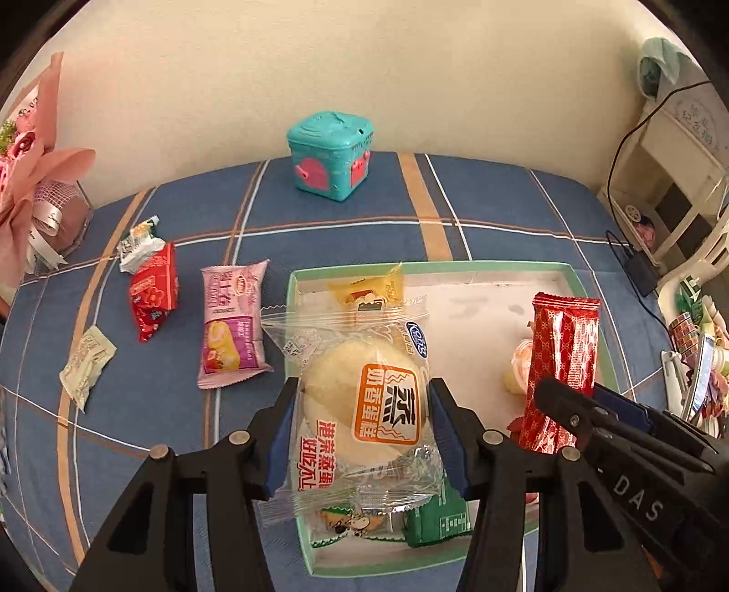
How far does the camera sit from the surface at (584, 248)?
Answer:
~30.1 cm
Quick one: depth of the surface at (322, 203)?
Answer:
~30.1 cm
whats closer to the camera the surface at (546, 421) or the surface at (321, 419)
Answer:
the surface at (321, 419)
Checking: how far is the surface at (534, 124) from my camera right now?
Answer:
~33.0 cm
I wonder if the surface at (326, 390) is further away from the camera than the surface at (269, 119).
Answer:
no
